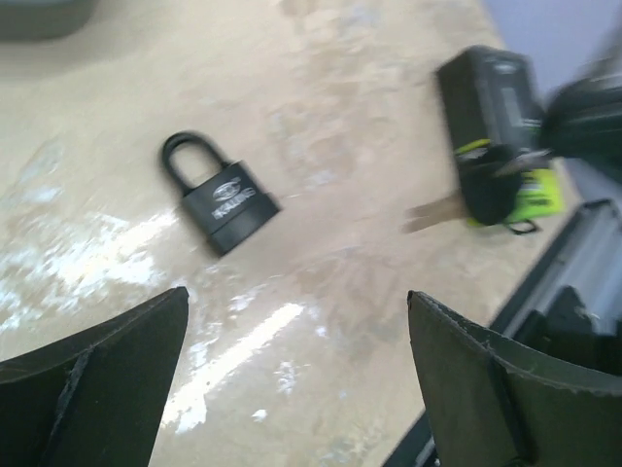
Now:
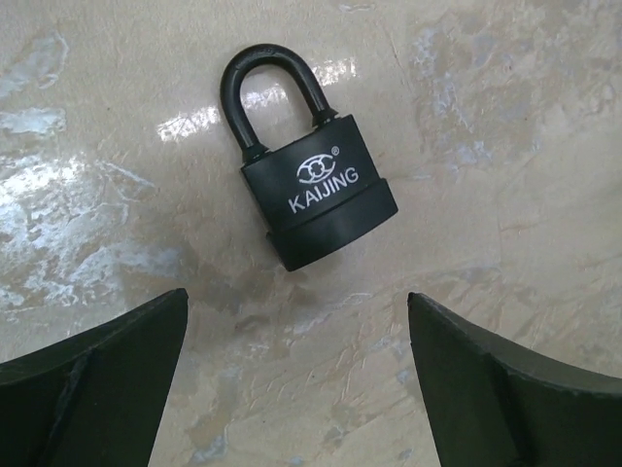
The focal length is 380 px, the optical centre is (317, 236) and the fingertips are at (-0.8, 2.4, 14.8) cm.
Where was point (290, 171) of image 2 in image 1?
[212, 194]
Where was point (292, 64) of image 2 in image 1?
[202, 139]
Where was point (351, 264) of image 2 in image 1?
[264, 255]
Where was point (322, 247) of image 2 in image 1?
[240, 235]
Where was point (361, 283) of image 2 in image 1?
[274, 268]
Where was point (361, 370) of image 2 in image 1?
[290, 331]
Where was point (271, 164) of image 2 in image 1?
[198, 193]
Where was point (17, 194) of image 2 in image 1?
[34, 240]
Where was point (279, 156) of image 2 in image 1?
[203, 187]
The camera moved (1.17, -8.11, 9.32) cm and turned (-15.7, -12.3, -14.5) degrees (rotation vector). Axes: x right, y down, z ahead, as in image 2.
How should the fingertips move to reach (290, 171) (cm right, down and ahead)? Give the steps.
Same point in image 1: (212, 194)
Lens distortion: small
With the camera's turn undone = (212, 194) rotated by (15.7, 12.3, 14.5) degrees = (319, 70)
Parallax in y = 70 - 171 = -101 px
Pixels from centre = 70 - 236 = -166 px
Depth = (focal length × move down - pixels from centre × move ahead) / parallax = (380 × (-8.11) - (-166) × 9.32) / (-101) = (-3081.8 - (-1547.12)) / (-101) = -1534.68 / (-101) = 15.2 cm
Right of the camera = (x - centre x) × depth / focal length = (290 - 317) × 15.2 / 380 = -1.1 cm
Down from the camera = (y - centre y) × depth / focal length = (171 - 236) × 15.2 / 380 = -2.6 cm
Offset = (right, down, depth) - fingertips = (-1.1, -2.6, 15.2) - (-0.8, 2.4, 14.8) = (-0.3, -5.0, 0.4) cm
Between the fingers? no
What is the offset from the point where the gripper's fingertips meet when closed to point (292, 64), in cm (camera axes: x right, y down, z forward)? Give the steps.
Same point in image 1: (202, 139)
Lens distortion: small
With the camera's turn undone = (202, 139) rotated by (15.7, 12.3, 14.5) degrees = (322, 4)
Parallax in y = 4 - 64 = -60 px
Pixels from centre = 4 - 236 = -232 px
Depth = (focal length × move down - pixels from centre × move ahead) / parallax = (380 × (-8.11) - (-232) × 9.32) / (-60) = (-3081.8 - (-2162.24)) / (-60) = -919.56 / (-60) = 15.3 cm
Right of the camera = (x - centre x) × depth / focal length = (292 - 317) × 15.3 / 380 = -1.0 cm
Down from the camera = (y - centre y) × depth / focal length = (64 - 236) × 15.3 / 380 = -6.9 cm
Offset = (right, down, depth) - fingertips = (-1.0, -6.9, 15.3) - (-0.8, 2.4, 14.8) = (-0.2, -9.3, 0.5) cm
Between the fingers? no
